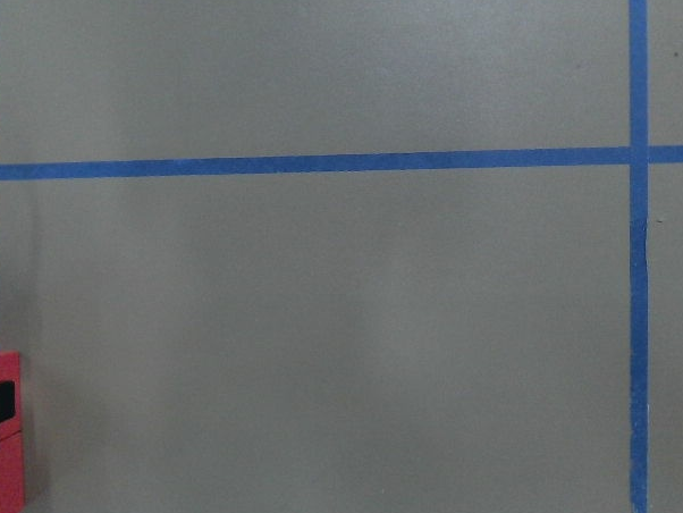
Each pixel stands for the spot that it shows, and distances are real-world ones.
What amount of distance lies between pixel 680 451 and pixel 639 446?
23mm

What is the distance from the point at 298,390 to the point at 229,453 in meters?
0.058

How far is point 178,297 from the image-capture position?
322 mm

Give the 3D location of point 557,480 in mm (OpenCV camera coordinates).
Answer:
(126, 131, 305)

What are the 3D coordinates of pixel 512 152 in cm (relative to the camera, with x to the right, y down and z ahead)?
(9.9, -6.0, 30.3)

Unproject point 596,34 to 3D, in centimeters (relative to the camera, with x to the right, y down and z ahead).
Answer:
(14.6, -12.7, 29.8)

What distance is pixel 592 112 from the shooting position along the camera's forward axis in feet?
0.982

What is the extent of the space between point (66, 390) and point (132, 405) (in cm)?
4.3

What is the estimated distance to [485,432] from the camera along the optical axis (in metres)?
0.308

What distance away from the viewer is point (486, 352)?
30.7cm

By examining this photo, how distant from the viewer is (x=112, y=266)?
32.5 cm

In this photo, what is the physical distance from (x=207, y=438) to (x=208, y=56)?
0.765ft

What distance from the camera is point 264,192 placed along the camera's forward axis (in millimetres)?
316

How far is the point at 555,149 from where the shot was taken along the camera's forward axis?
0.301m

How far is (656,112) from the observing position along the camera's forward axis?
0.296 meters

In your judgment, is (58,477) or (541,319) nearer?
(541,319)

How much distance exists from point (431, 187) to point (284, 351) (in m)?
0.132

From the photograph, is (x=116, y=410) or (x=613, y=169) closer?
(x=613, y=169)

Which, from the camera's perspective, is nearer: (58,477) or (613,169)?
(613,169)

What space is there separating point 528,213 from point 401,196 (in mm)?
74

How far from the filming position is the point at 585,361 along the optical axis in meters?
0.302
